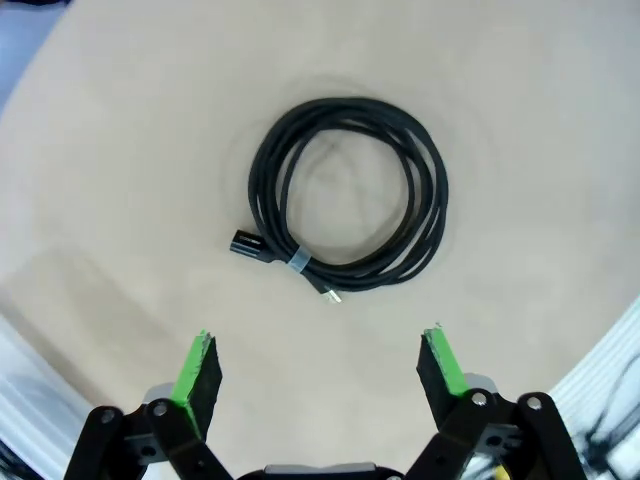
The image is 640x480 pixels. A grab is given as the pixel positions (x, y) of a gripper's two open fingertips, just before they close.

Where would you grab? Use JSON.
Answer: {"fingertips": [[290, 302], [310, 205]]}

